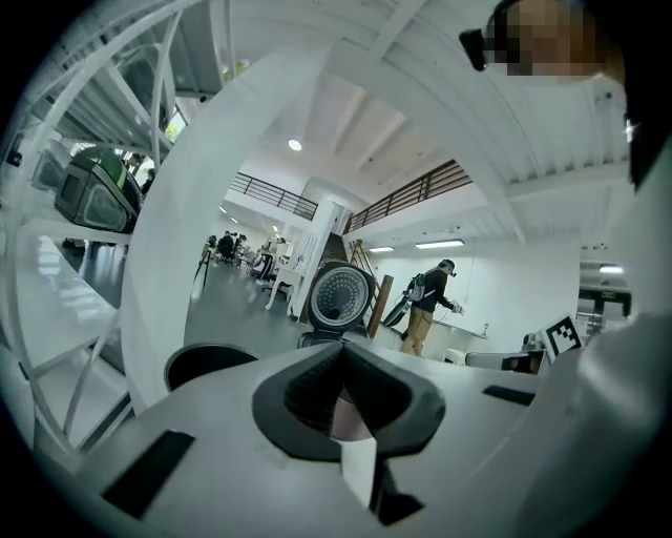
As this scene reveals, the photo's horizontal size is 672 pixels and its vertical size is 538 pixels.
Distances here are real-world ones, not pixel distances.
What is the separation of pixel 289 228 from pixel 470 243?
5534 mm

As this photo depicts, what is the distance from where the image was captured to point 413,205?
118.07 inches

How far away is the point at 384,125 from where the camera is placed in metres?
3.634

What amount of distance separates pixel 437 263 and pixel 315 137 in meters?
5.619

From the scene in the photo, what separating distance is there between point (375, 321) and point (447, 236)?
2.439 metres

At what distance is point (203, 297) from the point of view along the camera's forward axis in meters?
1.900

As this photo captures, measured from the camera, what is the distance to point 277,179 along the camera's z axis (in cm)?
534.4

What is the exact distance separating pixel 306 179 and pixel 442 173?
4.915 meters

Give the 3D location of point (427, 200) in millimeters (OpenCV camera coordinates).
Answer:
(1657, -1251, 2617)

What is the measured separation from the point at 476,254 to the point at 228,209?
7.439m

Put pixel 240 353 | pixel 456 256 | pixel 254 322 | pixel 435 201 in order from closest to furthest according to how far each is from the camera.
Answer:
1. pixel 240 353
2. pixel 254 322
3. pixel 435 201
4. pixel 456 256

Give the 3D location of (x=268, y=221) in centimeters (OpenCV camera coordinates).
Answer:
(-262.9, -167.6, 540.3)

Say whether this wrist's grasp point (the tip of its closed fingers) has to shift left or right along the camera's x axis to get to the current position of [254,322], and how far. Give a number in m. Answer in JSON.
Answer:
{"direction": "left", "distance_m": 1.185}

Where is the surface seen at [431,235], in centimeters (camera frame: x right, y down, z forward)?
(213.8, -72.0, 336.4)

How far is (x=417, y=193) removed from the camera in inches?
124.91

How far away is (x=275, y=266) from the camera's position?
423.0 centimetres

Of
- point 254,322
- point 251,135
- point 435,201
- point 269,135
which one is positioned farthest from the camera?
point 269,135

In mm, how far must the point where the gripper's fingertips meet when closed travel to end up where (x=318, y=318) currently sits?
471

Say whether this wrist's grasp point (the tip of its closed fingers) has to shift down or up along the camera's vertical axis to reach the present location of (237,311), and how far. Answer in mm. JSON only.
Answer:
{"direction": "down", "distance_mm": 608}

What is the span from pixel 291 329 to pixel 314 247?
4.676 feet

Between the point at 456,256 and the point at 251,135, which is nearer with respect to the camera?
the point at 251,135

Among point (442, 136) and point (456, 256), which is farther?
point (456, 256)

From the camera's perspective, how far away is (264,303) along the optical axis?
2.789m

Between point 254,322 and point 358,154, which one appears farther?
point 358,154

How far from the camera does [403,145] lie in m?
4.075

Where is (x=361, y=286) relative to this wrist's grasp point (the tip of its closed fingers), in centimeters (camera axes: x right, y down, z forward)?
(7.9, 2.4, 50.2)

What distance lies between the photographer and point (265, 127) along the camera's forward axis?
63.6 cm
